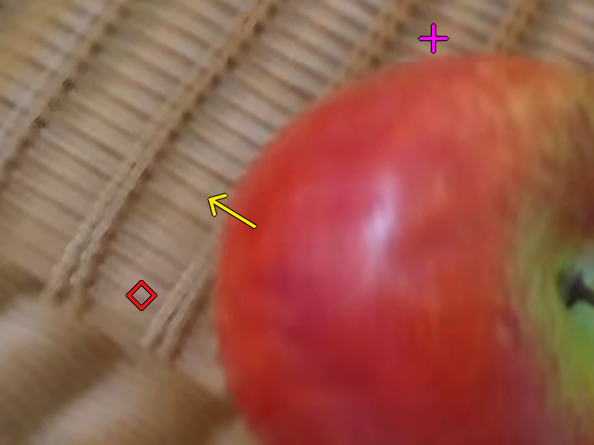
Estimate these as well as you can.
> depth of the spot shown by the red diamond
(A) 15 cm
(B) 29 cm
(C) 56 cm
B
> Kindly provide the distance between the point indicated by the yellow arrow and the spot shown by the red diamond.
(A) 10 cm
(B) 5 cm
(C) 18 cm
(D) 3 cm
D
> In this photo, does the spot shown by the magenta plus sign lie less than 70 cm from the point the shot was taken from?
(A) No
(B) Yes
B
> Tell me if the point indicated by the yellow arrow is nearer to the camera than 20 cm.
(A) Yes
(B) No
B
